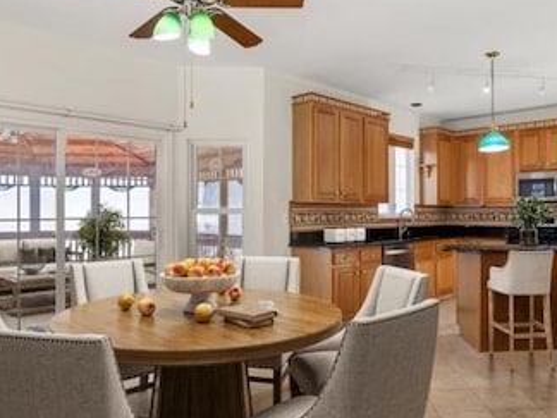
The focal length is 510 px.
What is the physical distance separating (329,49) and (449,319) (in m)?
3.14

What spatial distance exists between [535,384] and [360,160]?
310 centimetres

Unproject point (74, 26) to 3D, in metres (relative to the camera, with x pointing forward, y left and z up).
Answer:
(4.21, 1.53, 1.41)

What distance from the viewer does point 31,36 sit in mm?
4288

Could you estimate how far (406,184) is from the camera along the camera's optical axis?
7.18 m

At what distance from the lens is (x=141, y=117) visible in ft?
16.1

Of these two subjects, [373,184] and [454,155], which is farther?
[454,155]

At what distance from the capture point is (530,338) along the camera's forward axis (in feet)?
12.5

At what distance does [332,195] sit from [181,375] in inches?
132

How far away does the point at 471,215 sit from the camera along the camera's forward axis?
739 centimetres

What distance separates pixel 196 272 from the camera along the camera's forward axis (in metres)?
2.48

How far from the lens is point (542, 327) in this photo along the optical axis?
392 centimetres

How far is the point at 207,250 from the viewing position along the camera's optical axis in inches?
205

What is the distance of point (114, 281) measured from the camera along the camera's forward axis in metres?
3.49

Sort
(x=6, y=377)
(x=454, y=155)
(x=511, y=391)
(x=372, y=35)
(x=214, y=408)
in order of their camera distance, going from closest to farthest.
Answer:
(x=6, y=377) → (x=214, y=408) → (x=511, y=391) → (x=372, y=35) → (x=454, y=155)

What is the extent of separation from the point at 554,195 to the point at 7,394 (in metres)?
6.35

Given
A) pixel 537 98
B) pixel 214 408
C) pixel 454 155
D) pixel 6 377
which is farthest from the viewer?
pixel 454 155

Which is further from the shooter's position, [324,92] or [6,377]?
[324,92]

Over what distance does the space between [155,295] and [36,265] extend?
6.01 feet

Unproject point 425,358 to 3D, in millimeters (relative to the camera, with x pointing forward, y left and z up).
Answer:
(1683, -508, -512)

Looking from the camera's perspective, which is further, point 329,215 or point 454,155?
point 454,155

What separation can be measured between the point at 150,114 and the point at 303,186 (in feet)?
5.29

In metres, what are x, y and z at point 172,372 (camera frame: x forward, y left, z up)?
(2.37, 0.45, -0.73)
